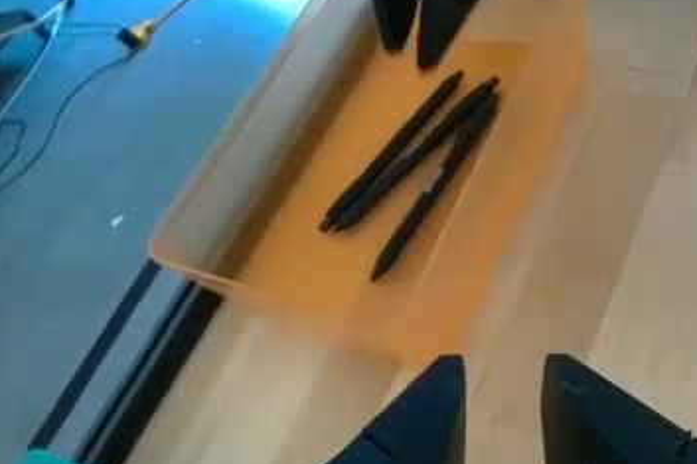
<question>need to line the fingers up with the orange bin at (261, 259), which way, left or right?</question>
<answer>Left.</answer>
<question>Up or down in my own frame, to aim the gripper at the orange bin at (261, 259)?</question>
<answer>Down.</answer>
